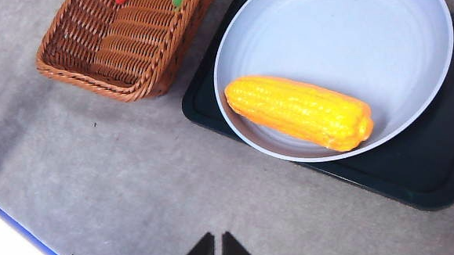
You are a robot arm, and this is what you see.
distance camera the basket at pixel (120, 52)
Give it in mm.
Roughly 435 mm.
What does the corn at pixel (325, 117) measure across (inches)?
Roughly 1.7 in.
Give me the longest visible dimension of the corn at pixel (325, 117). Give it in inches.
Roughly 5.0 in.
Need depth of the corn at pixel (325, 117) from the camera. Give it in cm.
Roughly 26.7 cm.
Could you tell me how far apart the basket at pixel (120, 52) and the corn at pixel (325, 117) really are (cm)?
Roughly 27.9 cm.
